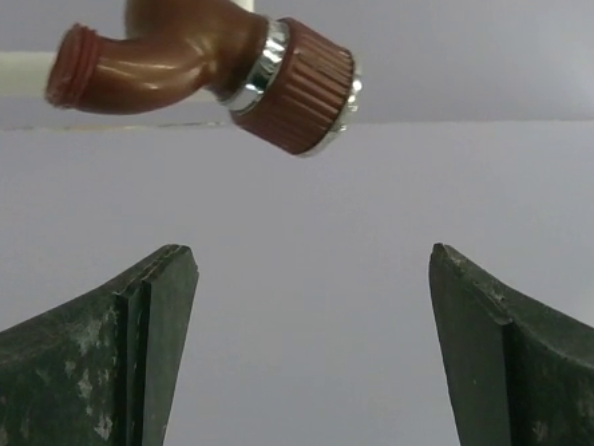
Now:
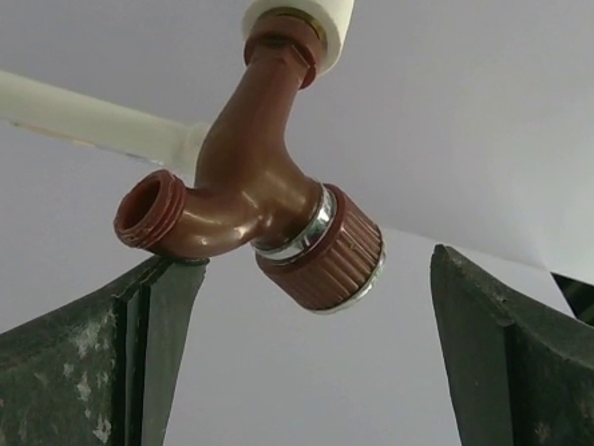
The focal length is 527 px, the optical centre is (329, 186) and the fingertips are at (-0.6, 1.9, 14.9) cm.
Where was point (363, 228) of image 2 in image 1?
[326, 51]
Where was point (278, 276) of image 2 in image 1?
[252, 124]
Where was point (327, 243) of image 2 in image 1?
[285, 71]
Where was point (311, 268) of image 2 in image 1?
[277, 103]
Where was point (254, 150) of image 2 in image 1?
out of view
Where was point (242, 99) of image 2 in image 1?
out of view
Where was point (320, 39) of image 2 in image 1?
out of view
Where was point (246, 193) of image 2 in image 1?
[182, 36]
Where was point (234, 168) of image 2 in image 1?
[161, 14]
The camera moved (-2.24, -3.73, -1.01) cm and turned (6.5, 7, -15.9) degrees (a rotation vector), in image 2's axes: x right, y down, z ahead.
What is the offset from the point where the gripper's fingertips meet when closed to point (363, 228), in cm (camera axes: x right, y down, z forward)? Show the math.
Same point in image 1: (326, 51)
Lens distortion: small
Corrected for the turn = (326, 51) rotated by (-6.5, -7, 15.9) degrees = (291, 108)
Shift in y = 108 - 228 = -120 px
Pixels from centre = 108 - 186 = -78 px
Depth = (focal length * move down - pixels from centre * move ahead) / shift = (527 * (-3.73) - (-78) * (-1.01)) / (-120) = (-1965.71 - 78.78) / (-120) = -2044.49 / (-120) = 17.0 cm
Right of the camera = (x - centre x) * depth / focal length = (363 - 329) * 17.0 / 527 = 1.1 cm
Down from the camera = (y - centre y) * depth / focal length = (228 - 186) * 17.0 / 527 = 1.4 cm
Offset = (right, down, depth) - fingertips = (1.1, 1.4, 17.0) - (-0.6, 1.9, 14.9) = (1.7, -0.5, 2.1) cm
Between the fingers? no
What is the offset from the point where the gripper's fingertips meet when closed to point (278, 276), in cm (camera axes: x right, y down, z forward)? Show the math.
Same point in image 1: (252, 124)
Lens distortion: small
Corrected for the turn = (252, 124) rotated by (-6.5, -7, 15.9) degrees = (199, 155)
Shift in y = 155 - 276 = -121 px
Pixels from centre = 155 - 186 = -31 px
Depth = (focal length * move down - pixels from centre * move ahead) / shift = (527 * (-3.73) - (-31) * (-1.01)) / (-121) = (-1965.71 - 31.31) / (-121) = -1997.02 / (-121) = 16.5 cm
Right of the camera = (x - centre x) * depth / focal length = (278 - 329) * 16.5 / 527 = -1.6 cm
Down from the camera = (y - centre y) * depth / focal length = (276 - 186) * 16.5 / 527 = 2.8 cm
Offset = (right, down, depth) - fingertips = (-1.6, 2.8, 16.5) - (-0.6, 1.9, 14.9) = (-1.0, 0.9, 1.6) cm
Between the fingers? maybe
